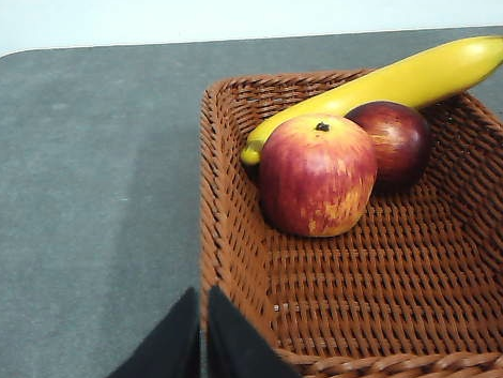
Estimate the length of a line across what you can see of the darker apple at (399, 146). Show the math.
True span ≈ 5.4 cm
Edge pixels: (378, 102), (414, 176)
Apparent span = sqrt((414 - 378)^2 + (176 - 102)^2) = 82 px
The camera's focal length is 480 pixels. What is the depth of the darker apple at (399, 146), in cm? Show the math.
Depth = focal length * true span / apparent span = 480 * 5.4 / 82 = 31.6 cm
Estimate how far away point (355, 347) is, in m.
0.241
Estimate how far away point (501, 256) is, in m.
0.277
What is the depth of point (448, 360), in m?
0.172
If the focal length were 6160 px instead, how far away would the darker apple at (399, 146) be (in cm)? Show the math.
Depth = focal length * true span / apparent span = 6160 * 5.4 / 82 = 405.7 cm
